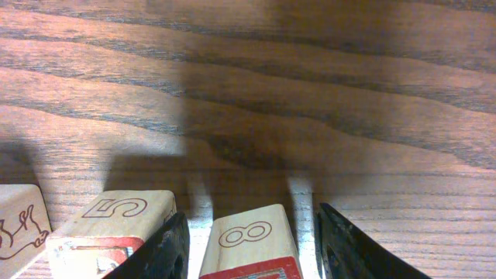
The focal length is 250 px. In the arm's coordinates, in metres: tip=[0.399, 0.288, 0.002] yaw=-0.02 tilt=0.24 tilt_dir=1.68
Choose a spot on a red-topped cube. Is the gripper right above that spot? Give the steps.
Red-topped cube: at (248, 244)
Where the gripper would land: (244, 230)
Offset right in the image ≈ 0.002 m
Offset up in the image ≈ 0.005 m (as if seen from straight overhead; perspective puts the point's pixel below the landing spot)
Image right, in the arm's axes = (cos(yaw), sin(yaw)) = (cos(-0.02), sin(-0.02)) = (1.000, -0.020)
Image up, in the arm's axes = (-sin(yaw), cos(yaw)) = (0.020, 1.000)
Move = offset right · image right + offset up · image up = 0.002 · (1.000, -0.020) + 0.005 · (0.020, 1.000) = (0.002, 0.005) m
Target = tip + move = (0.399, 0.288) + (0.002, 0.005) = (0.401, 0.293) m
Length of the move = √(0.002² + 0.005²) = 0.005 m
Lined up (within 0.02 m)? 0.005 < 0.02, so yes
